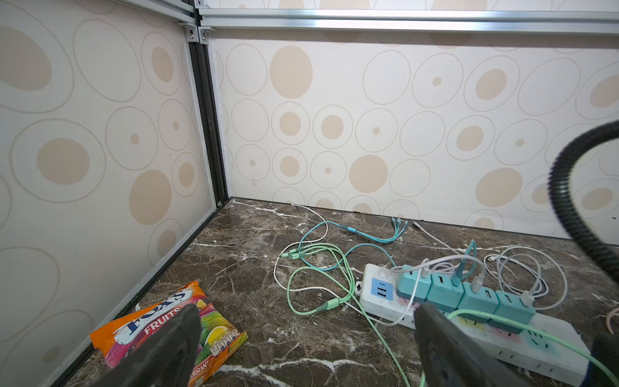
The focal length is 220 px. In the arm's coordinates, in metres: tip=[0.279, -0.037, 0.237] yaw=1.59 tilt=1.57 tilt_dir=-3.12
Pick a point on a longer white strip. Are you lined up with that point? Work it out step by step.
Longer white strip: pixel (375, 302)
Where the gripper would land if lowered straight down: below the picture
Gap right in the picture ≈ 0.125 m
Gap up in the picture ≈ 0.170 m
Picture right, in the arm's axes = (cos(yaw), sin(yaw)) = (cos(1.59), sin(1.59)) = (-0.019, 1.000)
Picture up, in the arm's axes = (-sin(yaw), cos(yaw)) = (-1.000, -0.019)
Move = gap right × picture right + gap up × picture up = 0.125 × (-0.019, 1.000) + 0.170 × (-1.000, -0.019) = (-0.172, 0.122) m
New position = tip + move = (0.279, -0.037) + (-0.172, 0.122) = (0.107, 0.085) m
Length of the move = √((-0.172)² + 0.122²) = 0.211 m
Lined up (within 0.02 m)? 0.211 ≥ 0.02, so no
